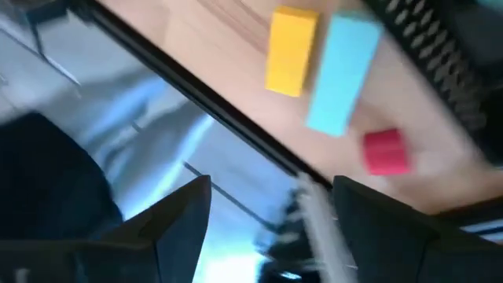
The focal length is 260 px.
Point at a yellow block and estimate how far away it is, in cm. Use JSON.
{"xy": [292, 51], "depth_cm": 17.9}
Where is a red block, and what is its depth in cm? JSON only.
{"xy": [386, 151], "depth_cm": 19.2}
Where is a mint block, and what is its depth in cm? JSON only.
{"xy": [341, 75], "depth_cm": 17.4}
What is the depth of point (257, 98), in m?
0.243
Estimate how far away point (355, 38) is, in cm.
15.5
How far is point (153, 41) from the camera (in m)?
0.255
